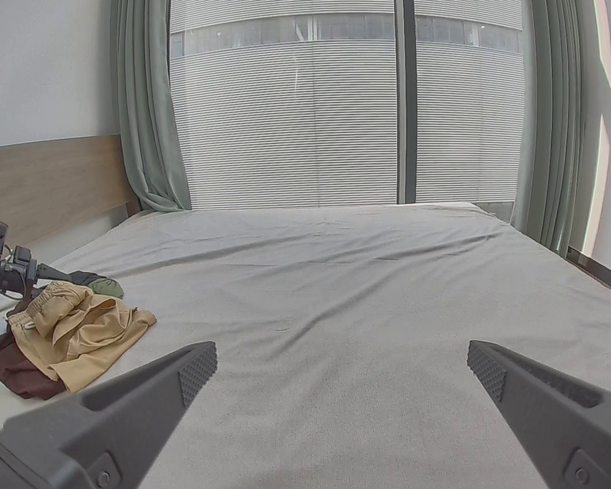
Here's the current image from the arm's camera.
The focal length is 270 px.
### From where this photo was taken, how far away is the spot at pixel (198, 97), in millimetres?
1437 millimetres

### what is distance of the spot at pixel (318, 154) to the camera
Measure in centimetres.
150.6 centimetres

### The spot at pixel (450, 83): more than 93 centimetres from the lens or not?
yes

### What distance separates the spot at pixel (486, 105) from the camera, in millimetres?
1191 millimetres

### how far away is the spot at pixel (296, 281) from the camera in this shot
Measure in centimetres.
75.4 centimetres

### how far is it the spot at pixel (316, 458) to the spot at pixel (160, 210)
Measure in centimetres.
153.9 centimetres

